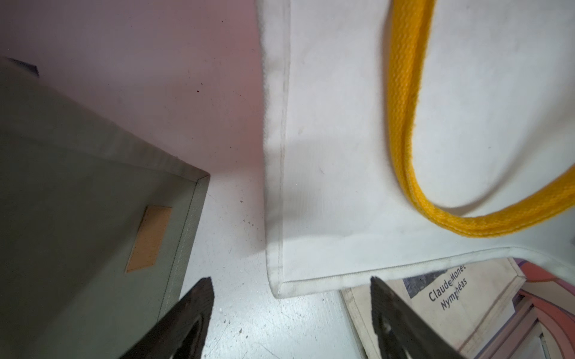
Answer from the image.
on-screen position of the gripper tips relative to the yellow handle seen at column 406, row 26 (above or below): below
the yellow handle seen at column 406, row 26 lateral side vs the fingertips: right
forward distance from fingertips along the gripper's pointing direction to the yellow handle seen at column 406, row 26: 2.9 centimeters
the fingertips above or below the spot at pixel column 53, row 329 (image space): above
